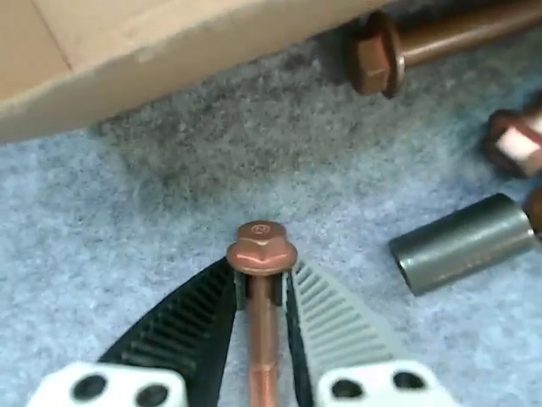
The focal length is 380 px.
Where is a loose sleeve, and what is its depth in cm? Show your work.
Position in the image: (461, 242)
Opposite edges: (399, 270), (526, 216)
Apparent size = sqrt((526 - 399)^2 + (270 - 216)^2) = 138 px
True size ≈ 3.5 cm
Depth = focal length * true size / apparent size = 380 * 3.5 / 138 = 9.6 cm
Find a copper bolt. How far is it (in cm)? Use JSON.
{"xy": [261, 251], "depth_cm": 10.0}
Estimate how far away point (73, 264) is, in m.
0.12
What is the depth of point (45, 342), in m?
0.13
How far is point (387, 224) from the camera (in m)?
0.11
